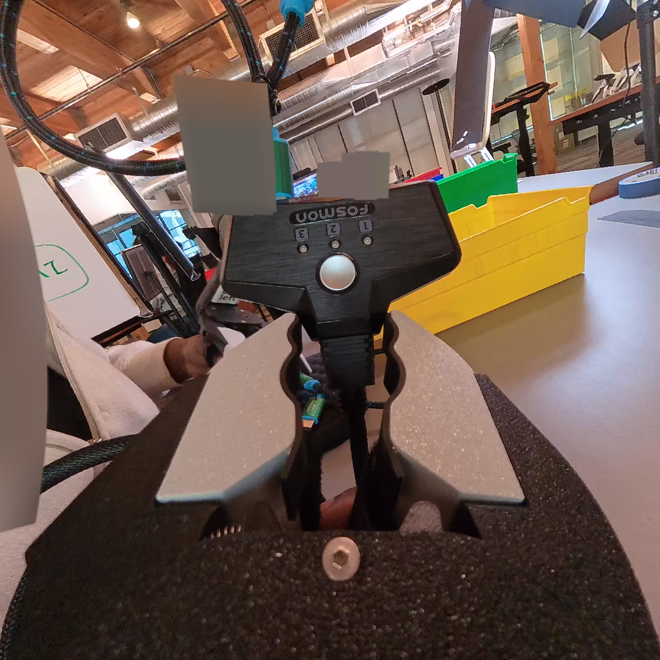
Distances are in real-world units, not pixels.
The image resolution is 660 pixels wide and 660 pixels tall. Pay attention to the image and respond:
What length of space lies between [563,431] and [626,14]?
9.444 feet

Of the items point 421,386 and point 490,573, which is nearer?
point 490,573

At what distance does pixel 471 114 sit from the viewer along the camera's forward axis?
3.313ft

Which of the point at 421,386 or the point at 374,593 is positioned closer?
the point at 374,593

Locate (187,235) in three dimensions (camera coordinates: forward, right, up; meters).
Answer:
(2.877, -1.227, 0.815)

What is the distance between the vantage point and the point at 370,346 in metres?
0.130

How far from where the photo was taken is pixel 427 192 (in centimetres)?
12.2

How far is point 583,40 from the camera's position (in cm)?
438.6

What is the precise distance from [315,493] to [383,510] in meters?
0.032

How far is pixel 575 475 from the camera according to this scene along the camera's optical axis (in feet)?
0.209

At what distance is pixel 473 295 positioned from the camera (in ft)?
1.263

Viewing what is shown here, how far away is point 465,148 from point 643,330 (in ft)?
3.256

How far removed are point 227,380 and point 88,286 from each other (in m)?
0.660

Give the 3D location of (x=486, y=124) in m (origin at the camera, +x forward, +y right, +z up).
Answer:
(0.919, 0.454, 0.592)

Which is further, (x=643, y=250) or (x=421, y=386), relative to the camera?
(x=643, y=250)

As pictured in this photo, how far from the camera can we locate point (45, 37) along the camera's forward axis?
302.1 cm

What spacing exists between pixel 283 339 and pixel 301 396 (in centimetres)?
23.9

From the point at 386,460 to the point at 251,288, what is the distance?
0.276 feet

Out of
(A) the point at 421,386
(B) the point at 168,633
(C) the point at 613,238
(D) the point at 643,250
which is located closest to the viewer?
(B) the point at 168,633

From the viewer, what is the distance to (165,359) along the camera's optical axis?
1.450 feet

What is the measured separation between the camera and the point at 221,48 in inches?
163.12

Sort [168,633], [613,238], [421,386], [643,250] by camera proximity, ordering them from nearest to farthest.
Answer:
[168,633] → [421,386] → [643,250] → [613,238]

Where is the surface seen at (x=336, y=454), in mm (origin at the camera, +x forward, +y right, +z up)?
(281, 6, -109)
